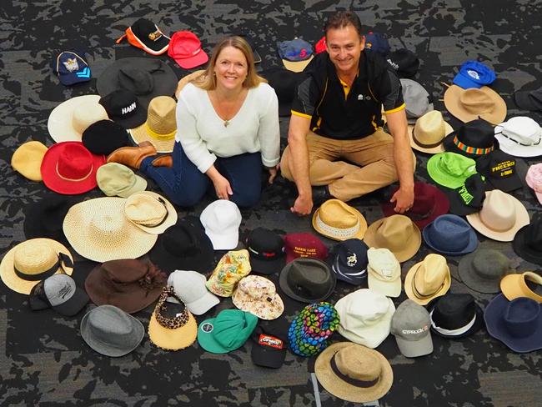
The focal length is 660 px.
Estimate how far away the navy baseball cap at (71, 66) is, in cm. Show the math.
Edge pixels: (54, 70), (91, 70)
Physical size ≈ 22.6 cm
Size in pixels = 91 - 54 = 37 px
Distance = focal length * physical size / size in pixels = 660 * 22.6 / 37 = 403.1 cm
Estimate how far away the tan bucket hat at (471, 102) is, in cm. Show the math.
Edge pixels: (443, 102), (507, 107)
Physical size ≈ 38.9 cm
Size in pixels = sqrt((507 - 443)^2 + (107 - 102)^2) = 64 px
Distance = focal length * physical size / size in pixels = 660 * 38.9 / 64 = 401.2 cm
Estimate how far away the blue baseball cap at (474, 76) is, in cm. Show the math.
Edge pixels: (453, 78), (496, 78)
Physical size ≈ 27.6 cm
Size in pixels = 496 - 453 = 43 px
Distance = focal length * physical size / size in pixels = 660 * 27.6 / 43 = 423.6 cm
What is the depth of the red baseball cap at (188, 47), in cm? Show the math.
Edge pixels: (167, 54), (207, 54)
Physical size ≈ 26.3 cm
Size in pixels = 207 - 167 = 40 px
Distance = focal length * physical size / size in pixels = 660 * 26.3 / 40 = 433.9 cm
